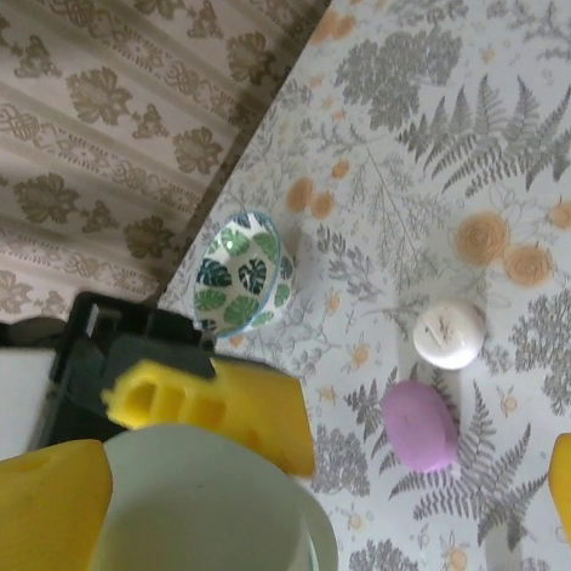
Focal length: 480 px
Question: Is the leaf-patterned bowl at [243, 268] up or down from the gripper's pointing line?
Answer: Down

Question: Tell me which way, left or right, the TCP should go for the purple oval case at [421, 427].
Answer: Right

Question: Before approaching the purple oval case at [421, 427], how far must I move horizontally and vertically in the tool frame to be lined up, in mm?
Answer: Right 62 mm / down 141 mm

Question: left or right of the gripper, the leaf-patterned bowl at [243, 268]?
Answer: Left

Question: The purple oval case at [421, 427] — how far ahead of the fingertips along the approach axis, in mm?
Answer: 164 mm

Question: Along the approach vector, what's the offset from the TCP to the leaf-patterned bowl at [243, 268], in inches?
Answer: 15.1 in

